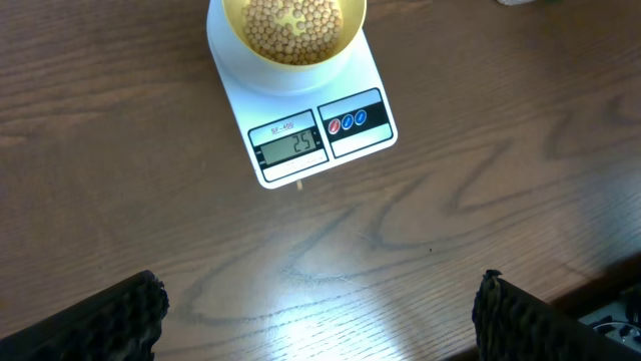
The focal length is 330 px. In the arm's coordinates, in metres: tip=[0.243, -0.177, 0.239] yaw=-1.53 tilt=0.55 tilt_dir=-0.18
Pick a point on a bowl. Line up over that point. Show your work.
Bowl: pixel (353, 14)
Where the gripper would land: (290, 230)
Gap right in the image ≈ 0.049 m
Gap up in the image ≈ 0.198 m
Image right, in the arm's axes = (cos(yaw), sin(yaw)) = (cos(-1.53), sin(-1.53)) = (0.041, -0.999)
Image up, in the arm's axes = (-sin(yaw), cos(yaw)) = (0.999, 0.041)
Move = gap right × image right + gap up × image up = 0.049 × (0.041, -0.999) + 0.198 × (0.999, 0.041) = (0.200, -0.041) m
Target = tip + move = (0.243, -0.177) + (0.200, -0.041) = (0.443, -0.218) m
Length of the move = √(0.200² + (-0.041)²) = 0.204 m
Lined up already (within 0.02 m)? 0.204 ≥ 0.02, so no
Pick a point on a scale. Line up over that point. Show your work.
Scale: pixel (314, 119)
Where the gripper would land: (290, 230)
Gap right in the image ≈ 0.021 m
Gap up in the image ≈ 0.113 m
Image right, in the arm's axes = (cos(yaw), sin(yaw)) = (cos(-1.53), sin(-1.53)) = (0.041, -0.999)
Image up, in the arm's axes = (-sin(yaw), cos(yaw)) = (0.999, 0.041)
Move = gap right × image right + gap up × image up = 0.021 × (0.041, -0.999) + 0.113 × (0.999, 0.041) = (0.114, -0.016) m
Target = tip + move = (0.243, -0.177) + (0.114, -0.016) = (0.357, -0.193) m
Length of the move = √(0.114² + (-0.016)²) = 0.115 m
Lined up already (within 0.02 m)? 0.115 ≥ 0.02, so no
